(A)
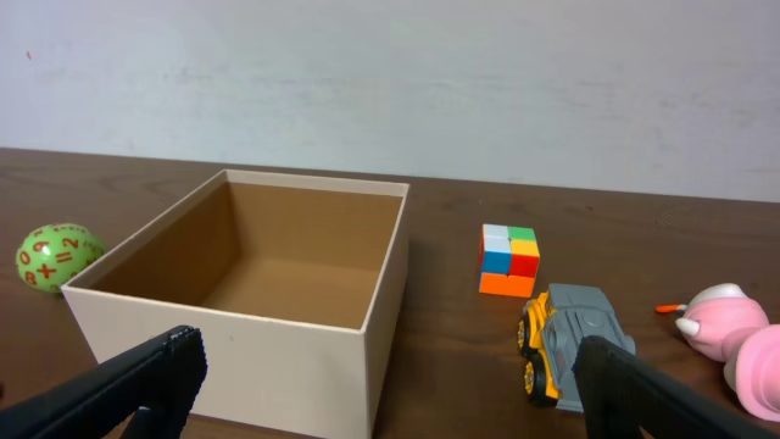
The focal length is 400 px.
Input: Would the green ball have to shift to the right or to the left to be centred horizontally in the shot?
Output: Right.
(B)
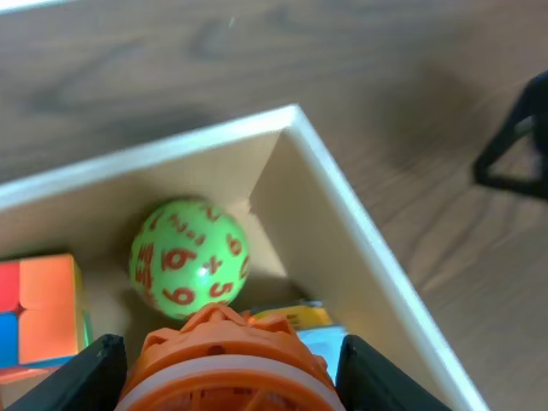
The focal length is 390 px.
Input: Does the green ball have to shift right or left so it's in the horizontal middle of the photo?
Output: Right.
